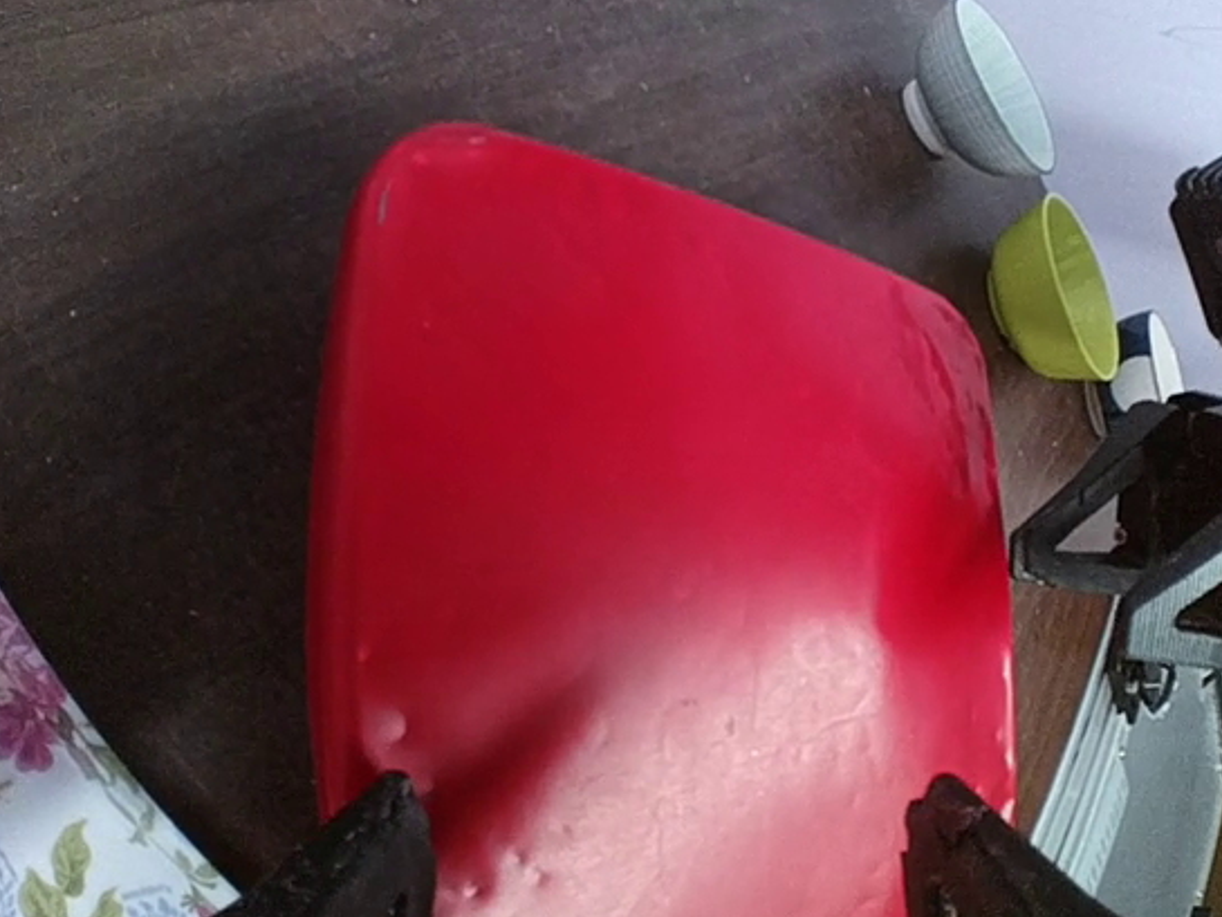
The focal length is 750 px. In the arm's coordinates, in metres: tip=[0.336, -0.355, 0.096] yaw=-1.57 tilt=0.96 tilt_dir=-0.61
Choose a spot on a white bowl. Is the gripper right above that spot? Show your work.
White bowl: pixel (971, 102)
Where the gripper would land: (570, 790)
Error right in the picture ≈ 0.223 m
Error up in the picture ≈ 0.281 m
Picture right, in the arm's axes = (cos(yaw), sin(yaw)) = (cos(-1.57), sin(-1.57)) = (0.001, -1.000)
Picture up, in the arm's axes = (-sin(yaw), cos(yaw)) = (1.000, 0.001)
Move = error right × picture right + error up × picture up = 0.223 × (0.001, -1.000) + 0.281 × (1.000, 0.001) = (0.281, -0.223) m
Target = tip + move = (0.336, -0.355) + (0.281, -0.223) = (0.617, -0.578) m
Length of the move = √(0.281² + (-0.223)²) = 0.359 m
Lined up (within 0.02 m)? 0.359 ≥ 0.02, so no
